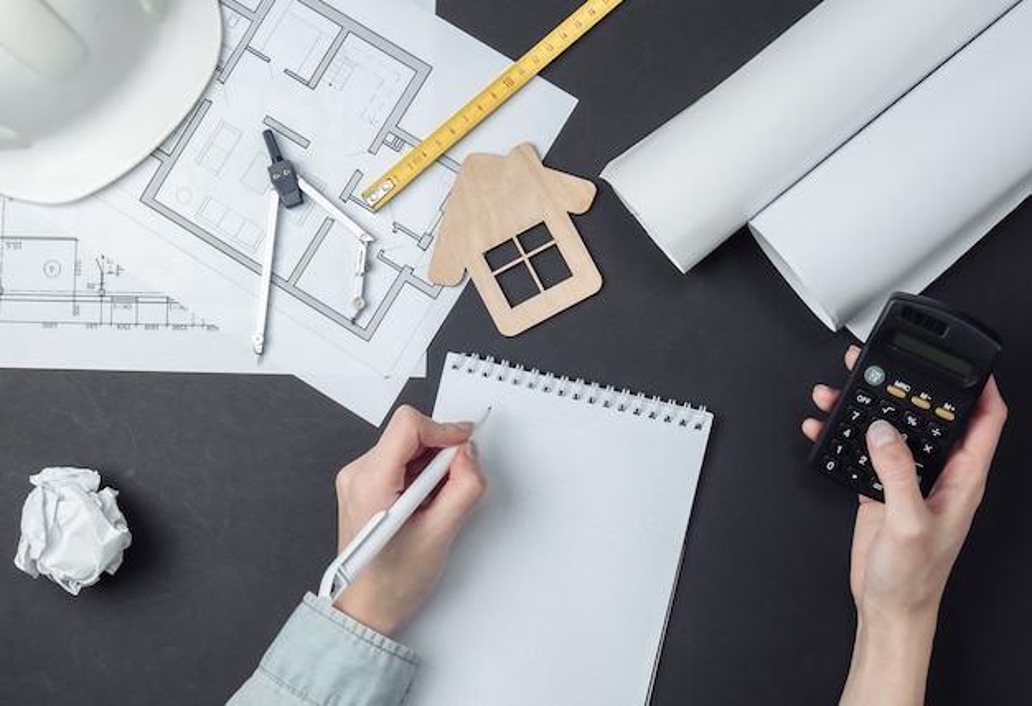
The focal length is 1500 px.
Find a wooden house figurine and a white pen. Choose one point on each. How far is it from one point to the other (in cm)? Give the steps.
Wooden house figurine: pixel (516, 238), depth ≈ 83.7 cm
White pen: pixel (386, 523), depth ≈ 74.3 cm
Gap in the image plane ≈ 16.2 cm
Depth gap = 83.7 − 74.3 = 9.4 cm
Straight-line distance = √(gap in the image plane² + depth gap²) = √(16.2² + 9.4²) = 18.7 cm
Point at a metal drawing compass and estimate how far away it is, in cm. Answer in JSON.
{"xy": [292, 198], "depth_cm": 83.6}
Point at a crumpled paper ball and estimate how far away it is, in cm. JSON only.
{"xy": [71, 528], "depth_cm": 81.8}
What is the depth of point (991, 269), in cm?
82.3
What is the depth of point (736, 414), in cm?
83.3
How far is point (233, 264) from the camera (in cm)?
84.3
